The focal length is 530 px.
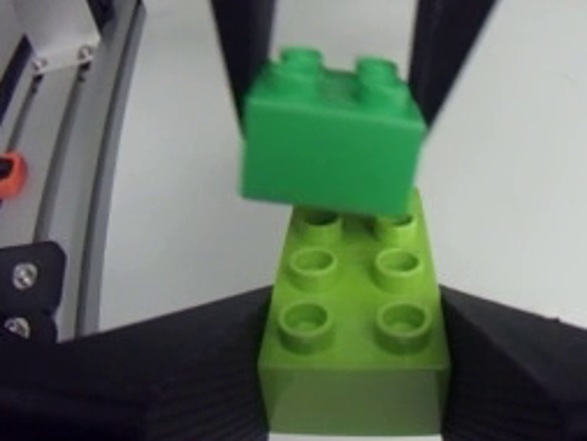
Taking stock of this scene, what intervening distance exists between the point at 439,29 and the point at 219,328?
0.212 ft

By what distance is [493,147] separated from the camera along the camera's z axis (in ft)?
0.98

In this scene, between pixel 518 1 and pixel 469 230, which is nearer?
pixel 469 230

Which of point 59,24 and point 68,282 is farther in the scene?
point 59,24

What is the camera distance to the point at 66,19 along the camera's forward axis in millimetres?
334

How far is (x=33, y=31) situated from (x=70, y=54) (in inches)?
1.41

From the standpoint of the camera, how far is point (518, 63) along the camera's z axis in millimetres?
338

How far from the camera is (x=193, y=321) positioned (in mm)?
76

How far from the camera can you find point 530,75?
330 mm

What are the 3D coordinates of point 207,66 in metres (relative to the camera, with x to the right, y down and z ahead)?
(-0.066, -0.114, 0.382)

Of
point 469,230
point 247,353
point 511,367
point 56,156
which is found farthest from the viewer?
point 56,156

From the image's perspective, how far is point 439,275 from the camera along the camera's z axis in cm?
25.7

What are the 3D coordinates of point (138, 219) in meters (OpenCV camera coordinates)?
(-0.093, 0.001, 0.306)

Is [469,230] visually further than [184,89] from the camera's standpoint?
No

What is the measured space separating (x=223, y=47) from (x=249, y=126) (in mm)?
18

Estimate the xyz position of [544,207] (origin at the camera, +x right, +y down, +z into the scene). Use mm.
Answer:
(137, -5, 268)

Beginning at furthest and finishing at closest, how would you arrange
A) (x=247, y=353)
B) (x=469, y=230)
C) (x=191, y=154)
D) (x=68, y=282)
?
(x=191, y=154)
(x=469, y=230)
(x=68, y=282)
(x=247, y=353)

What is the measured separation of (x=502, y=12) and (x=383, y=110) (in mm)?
357

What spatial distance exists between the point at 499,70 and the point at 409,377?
31.2cm

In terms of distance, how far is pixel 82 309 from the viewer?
0.25 metres

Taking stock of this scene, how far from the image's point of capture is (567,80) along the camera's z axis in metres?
0.32

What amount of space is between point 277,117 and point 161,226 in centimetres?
22.5

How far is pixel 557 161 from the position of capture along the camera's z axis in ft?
0.93
